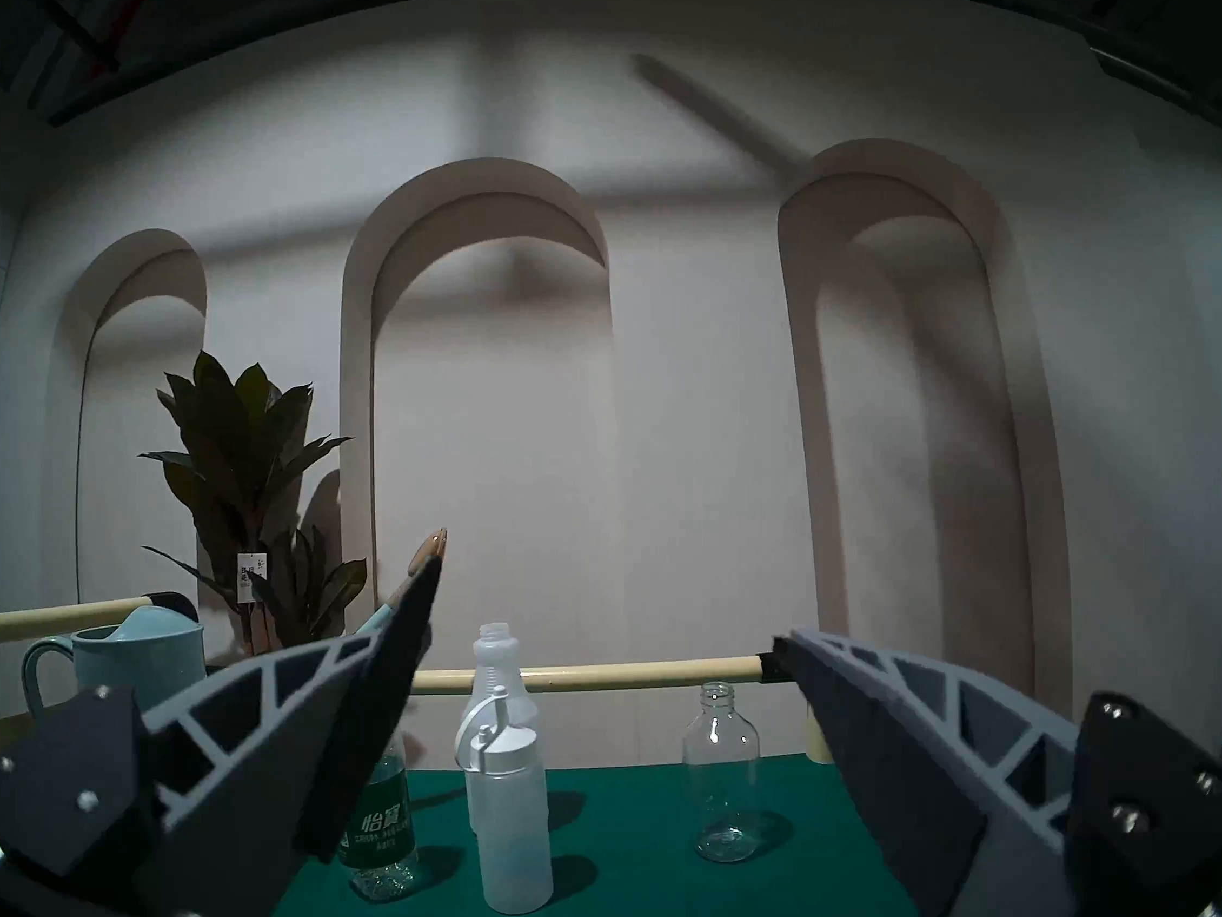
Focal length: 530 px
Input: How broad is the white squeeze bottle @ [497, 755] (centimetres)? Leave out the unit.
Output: 5.4
